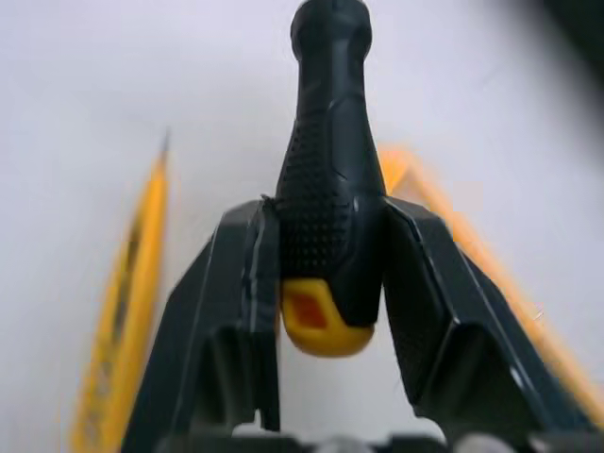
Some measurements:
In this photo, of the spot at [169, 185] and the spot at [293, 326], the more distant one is the spot at [169, 185].
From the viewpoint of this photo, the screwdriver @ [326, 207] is 79 millimetres away.
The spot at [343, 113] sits 84 millimetres from the camera.
